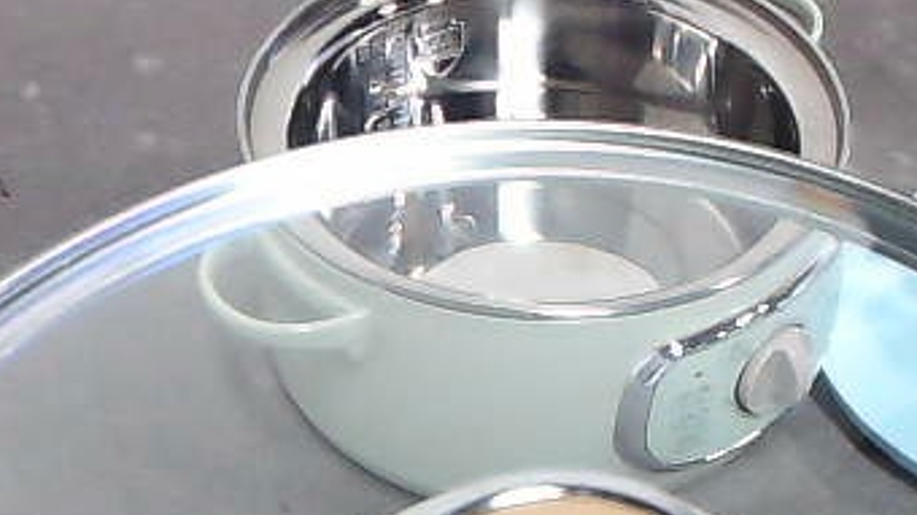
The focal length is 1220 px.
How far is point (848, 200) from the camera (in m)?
0.183
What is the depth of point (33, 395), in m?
0.541
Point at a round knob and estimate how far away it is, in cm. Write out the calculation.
Pixel: (780, 373)
Edge pixels: (744, 409), (811, 343)
Span in the image = sqrt((811 - 744)^2 + (409 - 343)^2) = 94 px
True span: about 3.5 cm
Depth = focal length * true span / span in the image = 1220 * 3.5 / 94 = 45.4 cm
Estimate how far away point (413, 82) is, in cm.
55.1
